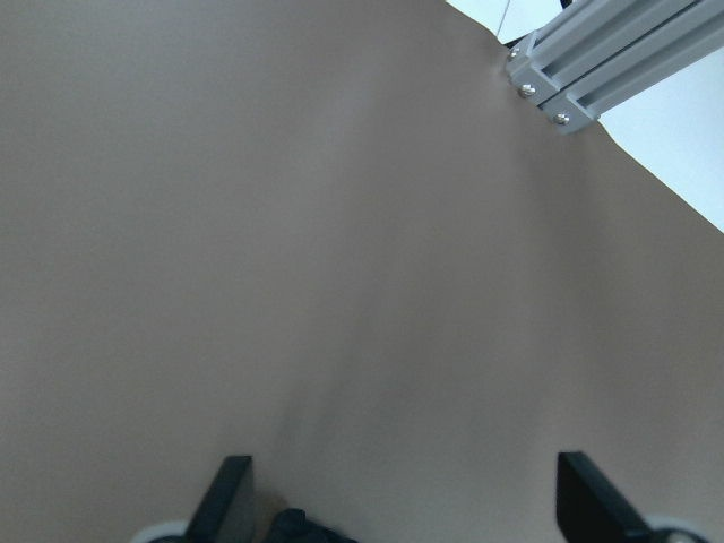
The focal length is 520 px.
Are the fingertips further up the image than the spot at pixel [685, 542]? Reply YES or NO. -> YES.
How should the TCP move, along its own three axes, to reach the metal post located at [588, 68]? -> You'd move 12.3cm right, 16.4cm up and 17.2cm forward.
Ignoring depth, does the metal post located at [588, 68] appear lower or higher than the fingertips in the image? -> The metal post located at [588, 68] is higher in the image.
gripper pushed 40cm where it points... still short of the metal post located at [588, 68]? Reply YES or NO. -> NO.
